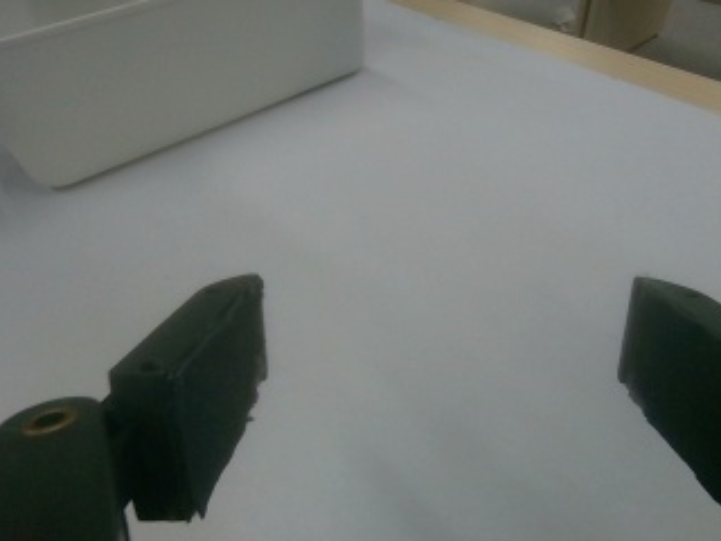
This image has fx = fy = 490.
How far do you reckon the bin at (170, 68) is from pixel (230, 217) in centimeters? A rough figure will do. Return JSON.
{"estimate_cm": 11}

I'm wondering how far pixel (363, 386) is from pixel (510, 330). Give it in centimeters. A rough figure will do. Return JSON.
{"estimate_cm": 7}

Which is the closer of the two, the bin at (170, 68) or pixel (510, 330)? Return JSON.
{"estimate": "pixel (510, 330)"}

With pixel (291, 327) as zero, what's the depth of pixel (332, 77) in centimeters? A rough figure will do. Return JSON.
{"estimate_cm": 16}

